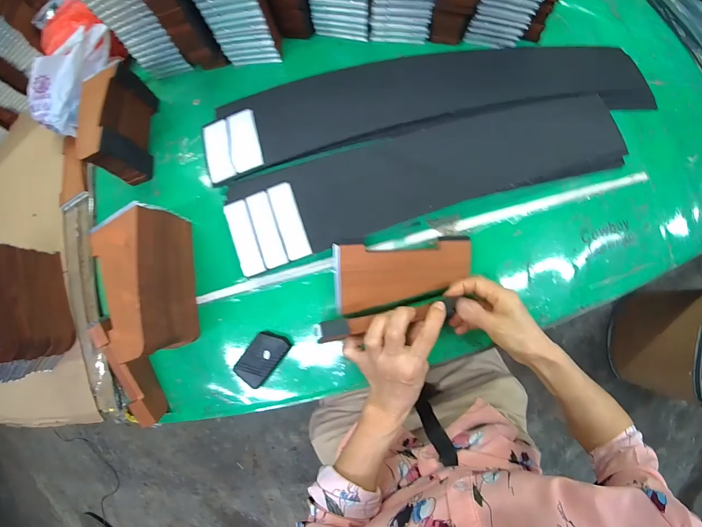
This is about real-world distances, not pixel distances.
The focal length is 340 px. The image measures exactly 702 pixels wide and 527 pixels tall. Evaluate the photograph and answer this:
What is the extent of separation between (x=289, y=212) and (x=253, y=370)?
0.189 meters

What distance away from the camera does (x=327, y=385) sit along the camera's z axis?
38.4 centimetres

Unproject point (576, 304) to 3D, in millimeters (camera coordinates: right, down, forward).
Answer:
(296, 55, 371)

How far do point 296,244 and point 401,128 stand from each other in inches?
7.39

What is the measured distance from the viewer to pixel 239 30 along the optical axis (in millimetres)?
357

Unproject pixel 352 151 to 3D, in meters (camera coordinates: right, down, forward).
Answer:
(0.001, -0.132, 0.385)

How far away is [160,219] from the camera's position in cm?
34.0

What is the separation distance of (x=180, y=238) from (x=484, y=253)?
1.236ft

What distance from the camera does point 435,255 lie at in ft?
1.199

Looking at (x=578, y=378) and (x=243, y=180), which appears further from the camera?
(x=243, y=180)

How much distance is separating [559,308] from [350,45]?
0.471m

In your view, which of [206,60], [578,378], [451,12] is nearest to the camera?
[578,378]

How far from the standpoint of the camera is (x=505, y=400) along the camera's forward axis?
44.9cm

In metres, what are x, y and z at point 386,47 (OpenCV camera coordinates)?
(0.049, -0.314, 0.417)

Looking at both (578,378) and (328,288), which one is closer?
(578,378)

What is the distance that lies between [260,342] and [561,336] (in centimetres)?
122.2

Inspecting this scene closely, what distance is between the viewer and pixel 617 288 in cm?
36.5

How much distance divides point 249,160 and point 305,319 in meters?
0.208

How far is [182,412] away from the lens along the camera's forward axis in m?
0.393

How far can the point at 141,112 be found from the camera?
409 mm

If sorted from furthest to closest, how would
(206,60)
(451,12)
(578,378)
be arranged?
(206,60), (451,12), (578,378)

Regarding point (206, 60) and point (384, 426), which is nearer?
point (384, 426)

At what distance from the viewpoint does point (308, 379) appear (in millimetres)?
384
